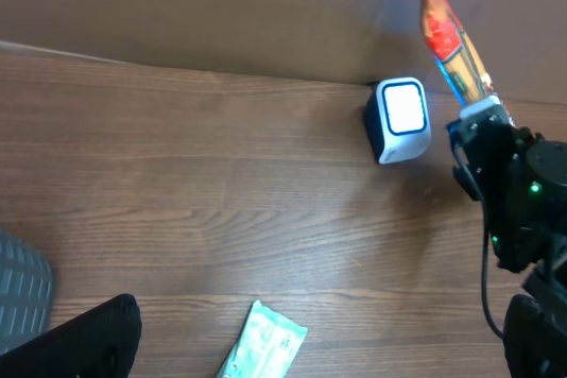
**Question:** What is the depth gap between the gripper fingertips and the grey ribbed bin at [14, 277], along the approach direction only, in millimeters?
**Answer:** 198 mm in the pointing direction.

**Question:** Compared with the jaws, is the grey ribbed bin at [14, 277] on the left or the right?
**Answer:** Left, as far as I can tell.

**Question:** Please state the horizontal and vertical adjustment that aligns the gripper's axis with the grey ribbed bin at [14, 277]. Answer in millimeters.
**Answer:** Move 304 mm to the left and 155 mm down.

